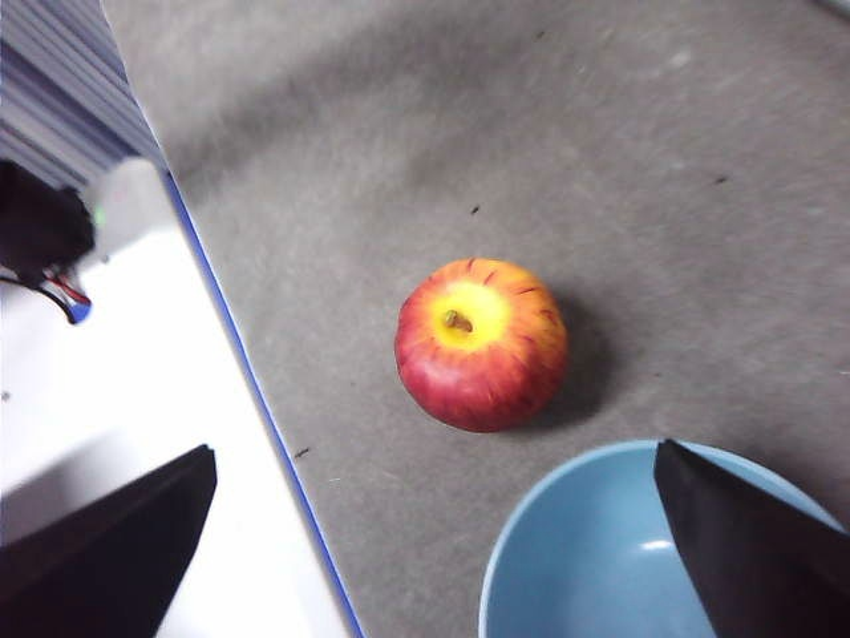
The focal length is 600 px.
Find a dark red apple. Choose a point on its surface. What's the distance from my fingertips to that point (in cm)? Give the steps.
Where the fingertips would meet: at (440, 461), depth ≈ 12.3 cm
Dark red apple: at (481, 343), depth ≈ 23.3 cm
Forward = object depth - fingertip depth = 23.3 - 12.3 = 11.0 cm
Right of the fingertips ≈ 1.7 cm
Down from the fingertips ≈ -1.9 cm
Straight-line distance = sqrt(forward^2 + right^2 + down^2) = sqrt(11.0^2 + 1.7^2 + (-1.9)^2) = 11.3 cm
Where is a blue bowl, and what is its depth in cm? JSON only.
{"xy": [585, 558], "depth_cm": 23.4}
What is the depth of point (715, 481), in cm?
10.1
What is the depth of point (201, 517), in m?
0.117
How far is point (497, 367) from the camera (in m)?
0.229
